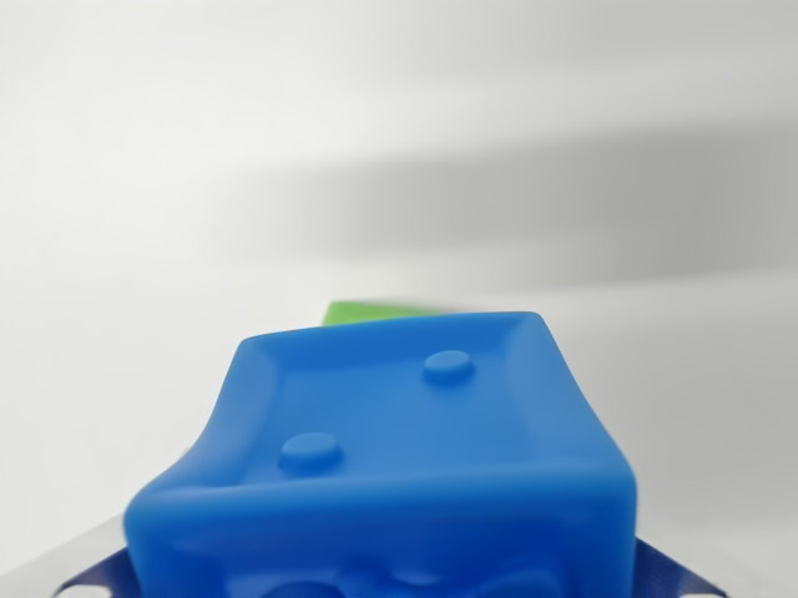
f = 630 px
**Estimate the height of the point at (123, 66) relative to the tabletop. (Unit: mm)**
It's 0 millimetres up.

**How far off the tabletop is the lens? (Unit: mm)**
It's 285 millimetres up.

